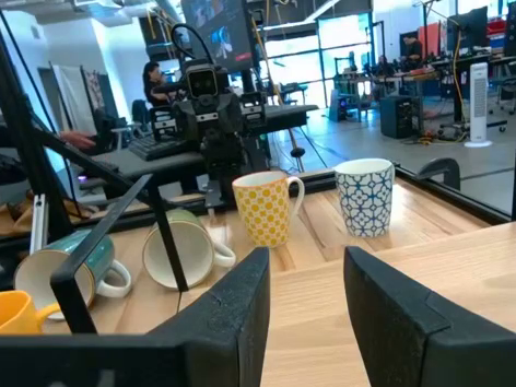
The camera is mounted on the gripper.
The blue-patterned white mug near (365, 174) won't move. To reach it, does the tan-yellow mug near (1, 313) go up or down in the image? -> up
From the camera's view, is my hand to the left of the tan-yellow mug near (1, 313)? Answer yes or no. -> no
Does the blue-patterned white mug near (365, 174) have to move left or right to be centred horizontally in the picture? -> left
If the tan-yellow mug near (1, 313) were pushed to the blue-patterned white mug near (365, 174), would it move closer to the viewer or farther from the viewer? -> farther
